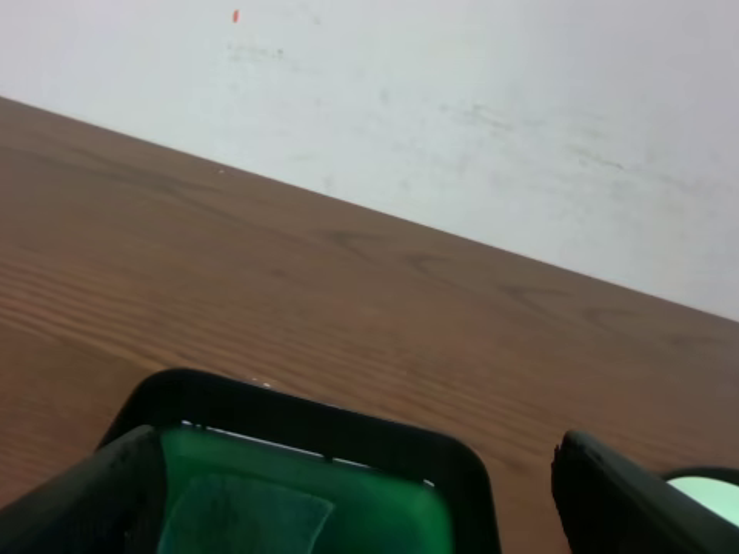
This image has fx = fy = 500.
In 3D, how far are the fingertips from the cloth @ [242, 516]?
5.9 inches
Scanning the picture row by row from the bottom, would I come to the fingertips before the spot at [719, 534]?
no
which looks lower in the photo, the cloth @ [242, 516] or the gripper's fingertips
the cloth @ [242, 516]
